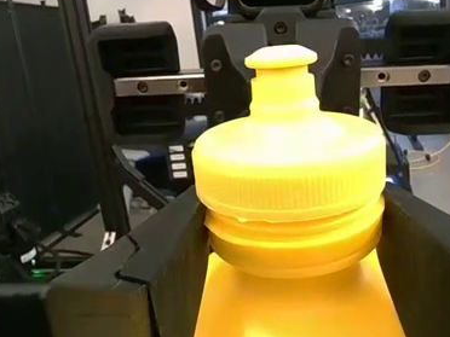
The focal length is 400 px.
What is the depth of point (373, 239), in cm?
8.6
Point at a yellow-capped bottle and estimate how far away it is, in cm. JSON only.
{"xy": [289, 163], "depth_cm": 7.4}
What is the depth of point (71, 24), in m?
0.612
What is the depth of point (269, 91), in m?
0.083
